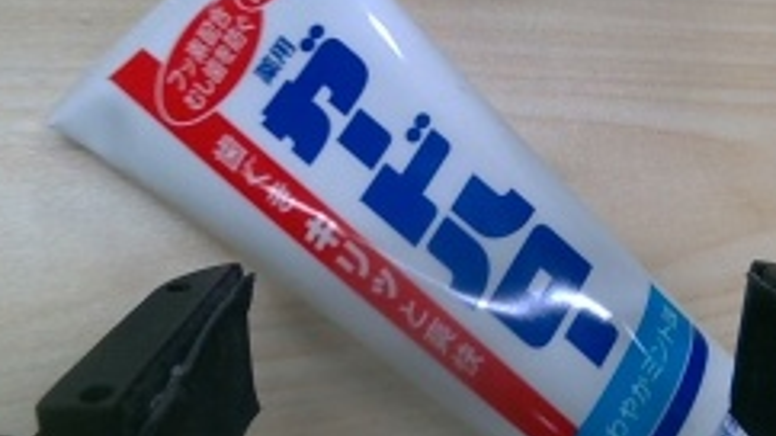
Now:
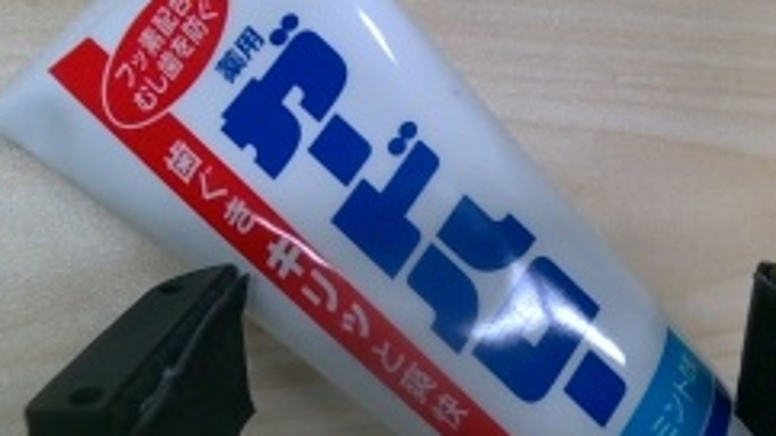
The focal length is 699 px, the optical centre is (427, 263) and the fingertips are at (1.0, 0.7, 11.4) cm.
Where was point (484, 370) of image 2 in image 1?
[497, 322]
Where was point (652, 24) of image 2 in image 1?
[626, 26]
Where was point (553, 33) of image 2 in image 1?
[539, 36]
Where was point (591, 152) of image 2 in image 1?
[577, 140]
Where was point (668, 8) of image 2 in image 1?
[640, 11]
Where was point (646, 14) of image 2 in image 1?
[620, 17]
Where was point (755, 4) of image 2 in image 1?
[716, 6]
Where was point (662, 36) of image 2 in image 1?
[635, 37]
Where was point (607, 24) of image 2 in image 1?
[587, 27]
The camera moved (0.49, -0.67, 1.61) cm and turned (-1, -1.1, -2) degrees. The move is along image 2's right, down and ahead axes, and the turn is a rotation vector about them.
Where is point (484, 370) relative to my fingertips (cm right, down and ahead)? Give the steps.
Match in image 1: (497, 322)
Lens distortion: small
With the camera's turn undone = (497, 322) rotated by (1, 1.1, 2) degrees = (509, 312)
Shift in y = 312 - 370 = -58 px
Pixels from centre = 312 - 263 = 49 px
Depth = (focal length × move down - pixels from centre × move ahead) / shift = (699 × (-0.67) - 49 × 1.61) / (-58) = (-468.33 - 78.89) / (-58) = -547.22 / (-58) = 9.4 cm
Right of the camera = (x - centre x) × depth / focal length = (484 - 427) × 9.4 / 699 = 0.8 cm
Down from the camera = (y - centre y) × depth / focal length = (370 - 263) × 9.4 / 699 = 1.4 cm
From the fingertips = (right, down, depth) - fingertips = (0.8, 1.4, 9.4) - (1.0, 0.7, 11.4) = (-0.2, 0.7, -2.0) cm
Between the fingers? yes
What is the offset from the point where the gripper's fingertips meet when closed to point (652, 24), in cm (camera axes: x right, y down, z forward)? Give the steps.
Match in image 1: (626, 26)
Lens distortion: small
With the camera's turn undone = (626, 26) rotated by (1, 1.1, 2) degrees = (650, 18)
Shift in y = 18 - 24 = -6 px, too small to triangulate
Estimated depth ≈ 13.7 cm
Right of the camera = (x - centre x) × depth / focal length = (652 - 427) × 13.7 / 699 = 4.4 cm
Down from the camera = (y - centre y) × depth / focal length = (24 - 263) × 13.7 / 699 = -4.7 cm
From the fingertips = (right, down, depth) - fingertips = (4.4, -4.7, 13.7) - (1.0, 0.7, 11.4) = (3.4, -5.4, 2.3) cm
Between the fingers? no
